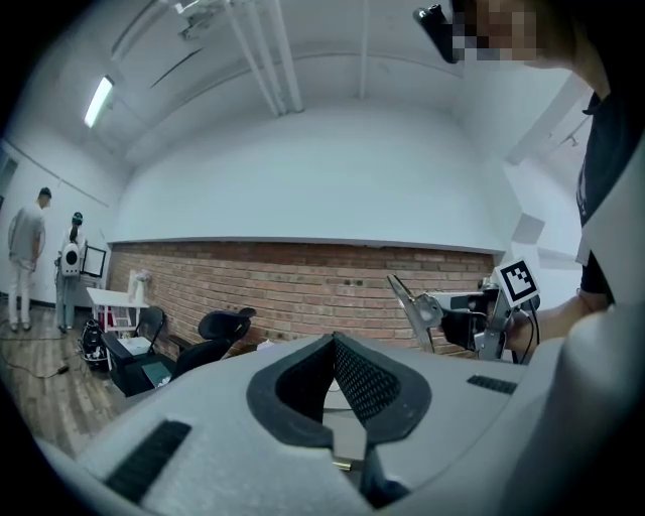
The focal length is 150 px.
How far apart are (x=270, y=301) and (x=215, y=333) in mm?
393

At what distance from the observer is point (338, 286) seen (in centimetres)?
87.7

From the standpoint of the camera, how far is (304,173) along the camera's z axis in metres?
0.919

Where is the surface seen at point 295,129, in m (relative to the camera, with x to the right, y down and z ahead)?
(-0.263, -1.090, 1.049)

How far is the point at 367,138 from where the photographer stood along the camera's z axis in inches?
37.95

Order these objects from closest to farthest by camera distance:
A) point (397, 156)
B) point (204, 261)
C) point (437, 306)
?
point (437, 306) → point (397, 156) → point (204, 261)

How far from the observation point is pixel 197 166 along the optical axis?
1.085m

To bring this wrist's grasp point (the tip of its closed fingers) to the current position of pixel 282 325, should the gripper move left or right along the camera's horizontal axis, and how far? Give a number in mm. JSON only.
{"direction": "left", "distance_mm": 272}

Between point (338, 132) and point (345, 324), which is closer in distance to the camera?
point (345, 324)

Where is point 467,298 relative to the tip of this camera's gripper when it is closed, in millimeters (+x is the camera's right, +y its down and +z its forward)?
(209, 10, 73)

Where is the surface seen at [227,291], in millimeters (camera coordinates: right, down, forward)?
(-682, 231, 924)

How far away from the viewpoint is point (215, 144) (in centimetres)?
113.6

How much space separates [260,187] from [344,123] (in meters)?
0.888

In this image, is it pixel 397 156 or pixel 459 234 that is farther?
pixel 397 156

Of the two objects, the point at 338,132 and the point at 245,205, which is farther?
the point at 338,132

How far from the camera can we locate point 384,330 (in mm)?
795

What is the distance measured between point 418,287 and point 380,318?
30.2cm

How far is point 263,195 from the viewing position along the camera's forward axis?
0.909 meters

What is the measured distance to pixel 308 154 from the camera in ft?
3.149

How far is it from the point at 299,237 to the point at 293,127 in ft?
3.444

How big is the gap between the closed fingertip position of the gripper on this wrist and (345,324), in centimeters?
78.9

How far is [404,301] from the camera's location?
26.1cm

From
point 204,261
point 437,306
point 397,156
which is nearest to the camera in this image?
point 437,306

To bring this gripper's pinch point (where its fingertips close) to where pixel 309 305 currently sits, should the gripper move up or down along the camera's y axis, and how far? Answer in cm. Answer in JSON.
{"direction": "down", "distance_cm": 22.6}

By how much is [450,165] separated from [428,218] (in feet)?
1.952

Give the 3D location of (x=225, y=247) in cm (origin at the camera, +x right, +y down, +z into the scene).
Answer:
(-74.8, -7.9, 100.0)

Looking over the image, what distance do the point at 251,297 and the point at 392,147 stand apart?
1.443 m
